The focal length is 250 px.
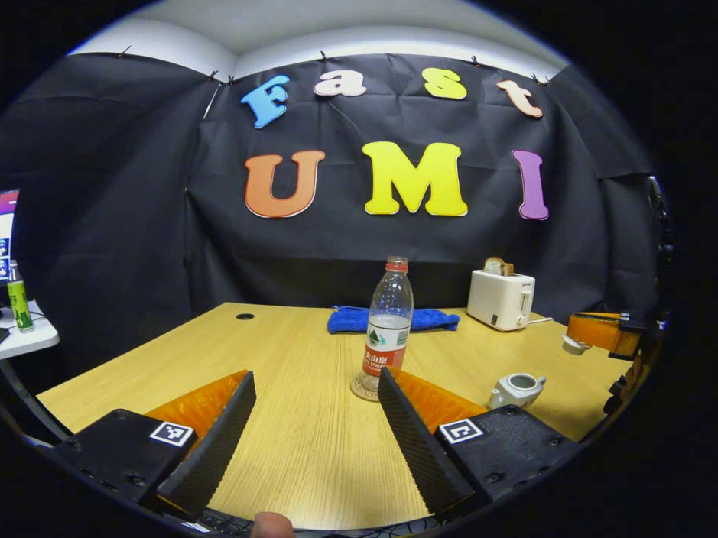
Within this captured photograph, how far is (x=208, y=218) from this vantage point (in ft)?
2.29

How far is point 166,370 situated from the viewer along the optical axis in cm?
26.5

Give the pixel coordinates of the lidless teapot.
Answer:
[515,389]

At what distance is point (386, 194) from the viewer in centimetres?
69.0

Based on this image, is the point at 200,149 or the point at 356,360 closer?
the point at 356,360

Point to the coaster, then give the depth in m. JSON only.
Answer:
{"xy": [363, 392], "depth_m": 0.294}

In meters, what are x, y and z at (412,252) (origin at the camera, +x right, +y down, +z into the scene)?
(0.157, -0.054, 0.700)

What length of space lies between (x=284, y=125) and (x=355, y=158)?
12.47 inches

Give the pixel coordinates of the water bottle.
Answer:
(388,325)

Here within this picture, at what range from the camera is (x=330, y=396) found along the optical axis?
0.29m

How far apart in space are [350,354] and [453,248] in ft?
1.57

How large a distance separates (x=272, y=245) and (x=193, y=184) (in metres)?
0.44

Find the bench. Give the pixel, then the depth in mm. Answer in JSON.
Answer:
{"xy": [291, 376], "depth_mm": 327}

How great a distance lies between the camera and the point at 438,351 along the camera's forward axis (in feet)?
1.44

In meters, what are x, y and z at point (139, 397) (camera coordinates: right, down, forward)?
(-0.280, 0.198, 0.178)

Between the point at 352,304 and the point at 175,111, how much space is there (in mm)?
1110

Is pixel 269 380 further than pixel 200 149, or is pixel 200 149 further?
pixel 200 149

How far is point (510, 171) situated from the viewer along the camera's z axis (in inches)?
26.83

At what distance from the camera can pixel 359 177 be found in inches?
27.44

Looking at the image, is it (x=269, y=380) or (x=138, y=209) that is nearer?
(x=269, y=380)

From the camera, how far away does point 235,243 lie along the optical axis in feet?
2.29
